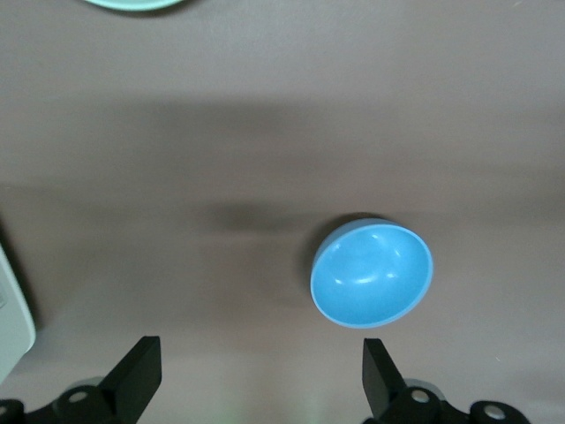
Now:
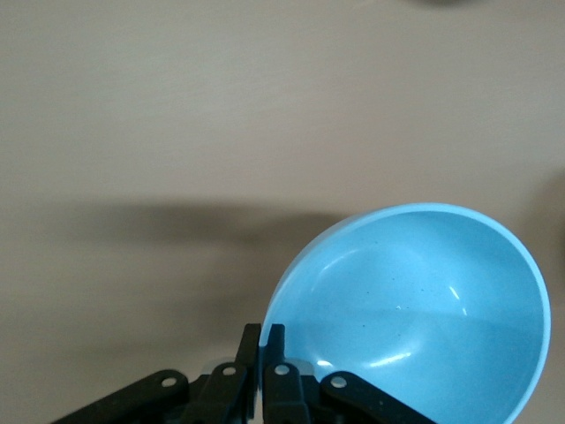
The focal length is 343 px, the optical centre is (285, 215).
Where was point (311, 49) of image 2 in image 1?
[472, 42]
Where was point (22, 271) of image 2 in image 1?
[273, 199]
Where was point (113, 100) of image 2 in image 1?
[337, 88]
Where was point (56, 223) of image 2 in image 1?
[295, 169]
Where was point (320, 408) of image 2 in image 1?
on the gripper
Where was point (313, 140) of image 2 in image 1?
[463, 108]
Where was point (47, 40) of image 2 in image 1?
[301, 51]
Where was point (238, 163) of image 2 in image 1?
[410, 127]
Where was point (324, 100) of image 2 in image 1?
[475, 79]
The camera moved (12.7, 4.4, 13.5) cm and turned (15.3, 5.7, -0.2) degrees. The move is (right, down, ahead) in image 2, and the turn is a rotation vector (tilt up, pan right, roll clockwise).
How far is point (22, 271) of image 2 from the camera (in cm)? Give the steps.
Match in image 1: (273, 199)
Lens distortion: small
Without the rotation = (273, 199) rotated by (-15.3, -5.7, 0.2) degrees = (238, 292)
Parallax in x = 238 − 22 = 216 px
Pixels from centre = 238 − 285 = -47 px
Depth = (focal length × move right − pixels from centre × move ahead) / parallax = (343 × 12.7 − (-47) × 13.5) / 216 = (4356.1 − (-634.5)) / 216 = 4990.6 / 216 = 23.1 cm
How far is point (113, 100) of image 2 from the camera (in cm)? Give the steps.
Match in image 1: (337, 88)
Lens distortion: small
Without the rotation = (337, 88) rotated by (-15.3, -5.7, 0.2) degrees = (301, 186)
Parallax in x = 301 − 113 = 188 px
Pixels from centre = 301 − 285 = 16 px
Depth = (focal length × move right − pixels from centre × move ahead) / parallax = (343 × 12.7 − 16 × 13.5) / 188 = (4356.1 − 216) / 188 = 4140.1 / 188 = 22.0 cm
